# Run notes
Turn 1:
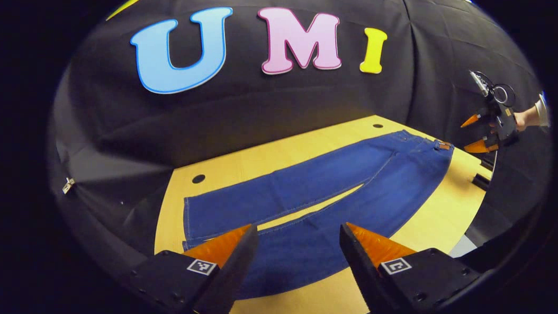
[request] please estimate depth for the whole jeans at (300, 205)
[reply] Close to 38.1 cm.
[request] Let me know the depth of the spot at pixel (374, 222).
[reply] Approximately 29.2 cm.
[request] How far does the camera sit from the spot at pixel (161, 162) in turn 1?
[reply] The depth is 55.0 cm.
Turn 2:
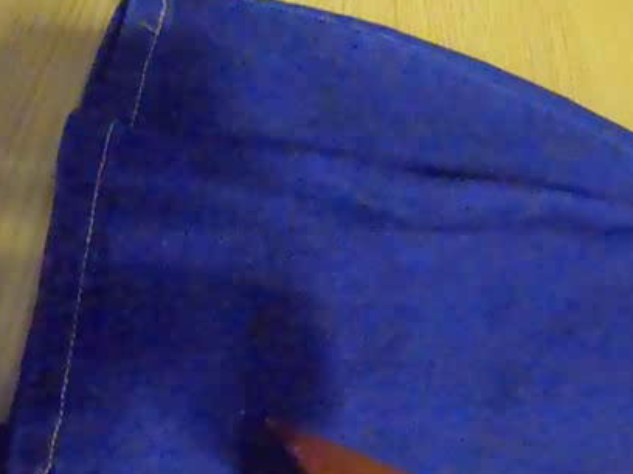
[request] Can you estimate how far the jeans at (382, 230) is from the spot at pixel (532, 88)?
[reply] Straight line: 11.8 cm.
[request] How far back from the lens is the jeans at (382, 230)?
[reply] Close to 17.6 cm.
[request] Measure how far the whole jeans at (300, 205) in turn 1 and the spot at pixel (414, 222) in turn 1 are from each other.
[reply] Approximately 27.3 cm.
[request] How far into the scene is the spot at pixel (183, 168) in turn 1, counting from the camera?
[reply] Roughly 61.3 cm.
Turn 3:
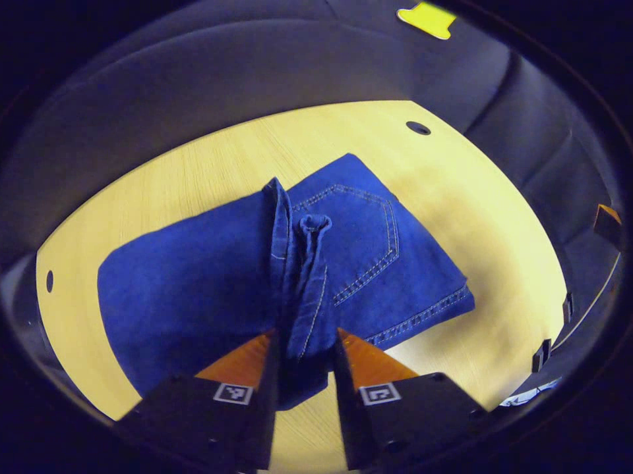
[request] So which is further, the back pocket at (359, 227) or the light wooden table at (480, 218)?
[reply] It would be the light wooden table.
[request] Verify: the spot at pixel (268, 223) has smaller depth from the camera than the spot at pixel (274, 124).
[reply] yes
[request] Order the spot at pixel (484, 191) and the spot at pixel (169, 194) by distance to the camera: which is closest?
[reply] Should be the spot at pixel (169, 194).
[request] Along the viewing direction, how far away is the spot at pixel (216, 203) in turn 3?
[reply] I'd say 22.8 cm.
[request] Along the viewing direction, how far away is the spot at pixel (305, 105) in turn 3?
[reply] 31.9 cm, roughly.
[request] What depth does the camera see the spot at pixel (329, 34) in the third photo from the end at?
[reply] The camera is 43.0 cm from the spot at pixel (329, 34) in the third photo from the end.
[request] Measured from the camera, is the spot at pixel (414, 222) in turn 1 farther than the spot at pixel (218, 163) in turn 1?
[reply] no
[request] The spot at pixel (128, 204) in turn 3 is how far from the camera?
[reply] 21.8 cm from the camera.
